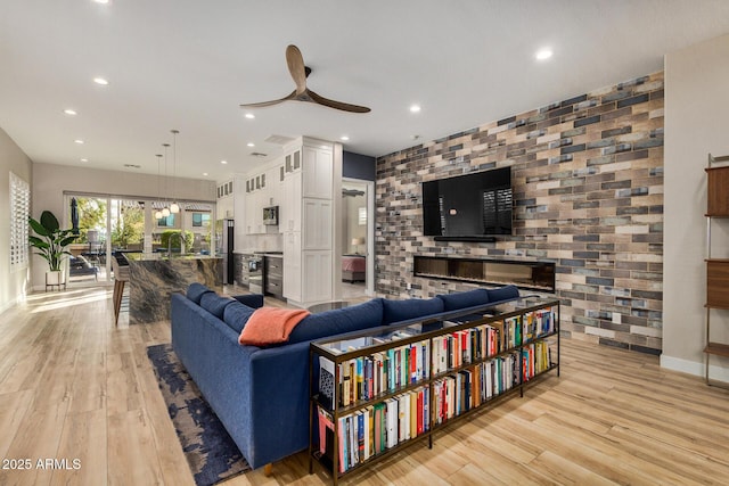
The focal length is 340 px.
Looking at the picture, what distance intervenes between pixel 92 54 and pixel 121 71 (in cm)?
31

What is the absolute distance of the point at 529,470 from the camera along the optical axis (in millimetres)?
1782

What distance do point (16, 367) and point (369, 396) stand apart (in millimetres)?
3507

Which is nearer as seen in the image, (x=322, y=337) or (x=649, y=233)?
(x=322, y=337)

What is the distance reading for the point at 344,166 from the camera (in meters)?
6.67

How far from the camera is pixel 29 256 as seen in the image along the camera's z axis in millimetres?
7258

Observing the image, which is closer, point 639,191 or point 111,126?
point 639,191

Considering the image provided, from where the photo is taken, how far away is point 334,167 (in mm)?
6086

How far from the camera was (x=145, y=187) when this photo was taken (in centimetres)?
888

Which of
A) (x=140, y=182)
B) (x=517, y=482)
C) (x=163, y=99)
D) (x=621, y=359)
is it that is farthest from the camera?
(x=140, y=182)

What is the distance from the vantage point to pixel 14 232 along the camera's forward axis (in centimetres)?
603

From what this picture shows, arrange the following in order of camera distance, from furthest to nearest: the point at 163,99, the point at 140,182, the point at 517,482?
the point at 140,182
the point at 163,99
the point at 517,482

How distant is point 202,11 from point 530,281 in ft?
15.1

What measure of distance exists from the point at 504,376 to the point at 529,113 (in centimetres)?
362

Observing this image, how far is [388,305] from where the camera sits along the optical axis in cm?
222

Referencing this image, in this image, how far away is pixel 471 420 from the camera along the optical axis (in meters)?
2.29

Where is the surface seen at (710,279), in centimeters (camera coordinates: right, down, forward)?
(283, 30, 279)

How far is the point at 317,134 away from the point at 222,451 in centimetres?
475

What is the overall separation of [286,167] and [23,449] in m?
4.98

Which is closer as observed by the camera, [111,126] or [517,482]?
[517,482]

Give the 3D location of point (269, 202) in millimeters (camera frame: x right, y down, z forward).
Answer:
(-2043, -881, 7332)

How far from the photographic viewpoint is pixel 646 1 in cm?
248

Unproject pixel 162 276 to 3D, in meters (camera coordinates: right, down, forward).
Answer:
(-2.96, 0.48, 4.99)
